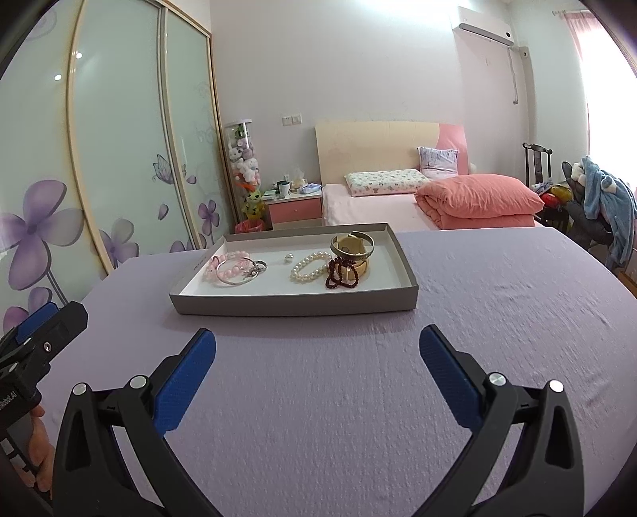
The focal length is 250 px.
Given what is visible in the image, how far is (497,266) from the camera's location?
31.7 cm

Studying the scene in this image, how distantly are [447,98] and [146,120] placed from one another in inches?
97.20

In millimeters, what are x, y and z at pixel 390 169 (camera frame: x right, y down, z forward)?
(653, -800, 2046)

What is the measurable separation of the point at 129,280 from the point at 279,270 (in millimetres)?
345

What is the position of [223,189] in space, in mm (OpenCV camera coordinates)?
(-850, -620, 2035)

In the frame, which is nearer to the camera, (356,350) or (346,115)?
(356,350)

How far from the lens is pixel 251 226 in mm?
2010

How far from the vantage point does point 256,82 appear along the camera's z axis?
1.736 meters

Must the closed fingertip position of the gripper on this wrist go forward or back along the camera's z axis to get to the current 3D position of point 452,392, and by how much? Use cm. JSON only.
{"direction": "back", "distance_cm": 6.0}

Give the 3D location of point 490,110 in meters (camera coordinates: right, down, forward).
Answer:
(1.813, -1.558, 1.743)

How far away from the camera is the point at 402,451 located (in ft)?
0.427

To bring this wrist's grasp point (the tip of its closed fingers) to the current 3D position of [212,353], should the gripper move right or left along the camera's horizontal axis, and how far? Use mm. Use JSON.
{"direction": "left", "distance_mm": 50}

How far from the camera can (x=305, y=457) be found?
13.6cm

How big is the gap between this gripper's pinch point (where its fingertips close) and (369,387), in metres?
0.105

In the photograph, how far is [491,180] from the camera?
1.058m

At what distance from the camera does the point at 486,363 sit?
180 millimetres

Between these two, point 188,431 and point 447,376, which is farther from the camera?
point 188,431

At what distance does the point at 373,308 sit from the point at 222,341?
0.176 meters

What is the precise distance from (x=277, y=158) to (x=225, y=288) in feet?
6.528

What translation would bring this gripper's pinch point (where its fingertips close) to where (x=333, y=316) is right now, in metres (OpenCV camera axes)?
(0.016, 0.031, 0.148)

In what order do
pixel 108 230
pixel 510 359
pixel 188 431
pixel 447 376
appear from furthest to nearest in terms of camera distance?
pixel 108 230 > pixel 510 359 > pixel 188 431 > pixel 447 376

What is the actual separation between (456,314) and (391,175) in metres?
1.818

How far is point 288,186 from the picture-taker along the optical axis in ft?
6.543

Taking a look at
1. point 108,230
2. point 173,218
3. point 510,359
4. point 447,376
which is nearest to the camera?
point 447,376

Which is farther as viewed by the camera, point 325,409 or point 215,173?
point 215,173

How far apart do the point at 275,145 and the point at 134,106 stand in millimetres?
1345

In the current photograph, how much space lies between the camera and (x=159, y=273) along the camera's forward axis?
42.6 cm
